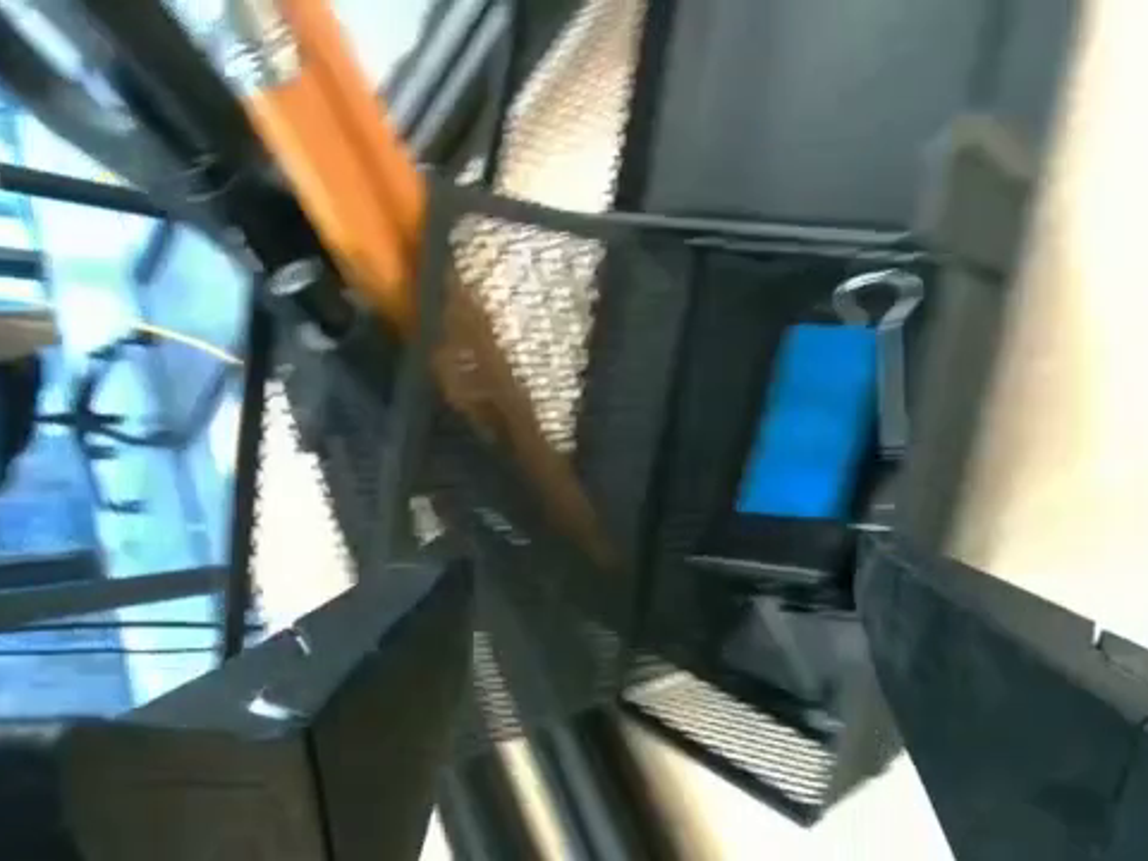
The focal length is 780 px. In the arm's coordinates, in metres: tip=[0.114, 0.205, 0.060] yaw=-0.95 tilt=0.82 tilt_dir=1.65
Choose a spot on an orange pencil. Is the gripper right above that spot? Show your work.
Orange pencil: at (331, 144)
Spot straight below the gripper: (846, 544)
Offset right in the picture ≈ -0.019 m
Offset up in the picture ≈ 0.054 m
Picture right, in the arm's axes = (cos(yaw), sin(yaw)) = (cos(-0.95), sin(-0.95)) = (0.582, -0.813)
Picture up, in the arm's axes = (-sin(yaw), cos(yaw)) = (0.813, 0.582)
Move = offset right * picture right + offset up * picture up = -0.019 * (0.582, -0.813) + 0.054 * (0.813, 0.582) = (0.033, 0.047) m
Goal = tip + move = (0.114, 0.205) + (0.033, 0.047) = (0.147, 0.252) m
Length of the move = sqrt(0.033^2 + 0.047^2) = 0.057 m
Lined up (within 0.02 m)? 0.057 >= 0.02, so no
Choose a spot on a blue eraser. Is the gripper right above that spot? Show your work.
Blue eraser: at (814, 419)
Spot straight below the gripper: (846, 544)
Offset right in the picture ≈ -0.010 m
Offset up in the picture ≈ 0.024 m
Picture right, in the arm's axes = (cos(yaw), sin(yaw)) = (cos(-0.95), sin(-0.95)) = (0.582, -0.813)
Picture up, in the arm's axes = (-sin(yaw), cos(yaw)) = (0.813, 0.582)
Move = offset right * picture right + offset up * picture up = -0.010 * (0.582, -0.813) + 0.024 * (0.813, 0.582) = (0.014, 0.022) m
Goal = tip + move = (0.114, 0.205) + (0.014, 0.022) = (0.128, 0.227) m
Length of the move = sqrt(0.014^2 + 0.022^2) = 0.026 m
Lined up (within 0.02 m)? 0.026 >= 0.02, so no
